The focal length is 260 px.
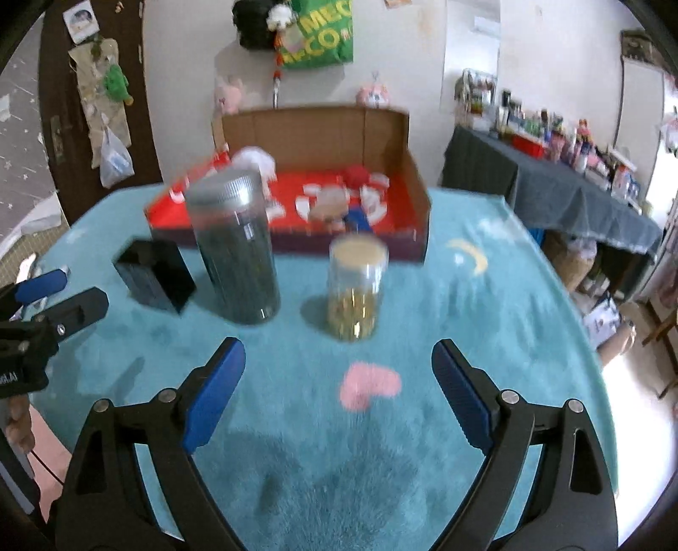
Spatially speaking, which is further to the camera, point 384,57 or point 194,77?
point 194,77

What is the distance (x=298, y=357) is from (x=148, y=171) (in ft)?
5.827

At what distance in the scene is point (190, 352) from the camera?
193mm

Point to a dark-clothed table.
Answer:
(550,187)

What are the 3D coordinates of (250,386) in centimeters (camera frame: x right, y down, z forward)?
(-6.4, 8.7, 17.5)

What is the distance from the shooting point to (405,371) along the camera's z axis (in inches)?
7.33

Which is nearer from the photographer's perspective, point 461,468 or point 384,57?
point 461,468

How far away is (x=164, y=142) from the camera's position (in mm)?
1283

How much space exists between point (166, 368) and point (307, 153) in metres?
0.421

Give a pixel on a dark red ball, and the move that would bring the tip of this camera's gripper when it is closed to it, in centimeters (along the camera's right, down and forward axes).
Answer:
(355, 174), offset (3.0, -19.6, 28.5)

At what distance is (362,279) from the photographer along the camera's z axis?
0.543 feet

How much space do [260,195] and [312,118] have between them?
331 millimetres

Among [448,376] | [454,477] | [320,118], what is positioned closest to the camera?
[448,376]

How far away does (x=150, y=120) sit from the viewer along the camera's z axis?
116.8 centimetres

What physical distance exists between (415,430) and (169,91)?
1.835 m

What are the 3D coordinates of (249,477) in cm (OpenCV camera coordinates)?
(-5.6, 13.2, 12.1)

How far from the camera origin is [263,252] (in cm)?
18.8

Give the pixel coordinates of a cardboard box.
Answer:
(318, 132)

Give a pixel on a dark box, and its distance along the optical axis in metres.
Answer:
[155, 276], 0.188 metres

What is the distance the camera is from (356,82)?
1.018 meters

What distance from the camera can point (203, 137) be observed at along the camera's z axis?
1263 mm
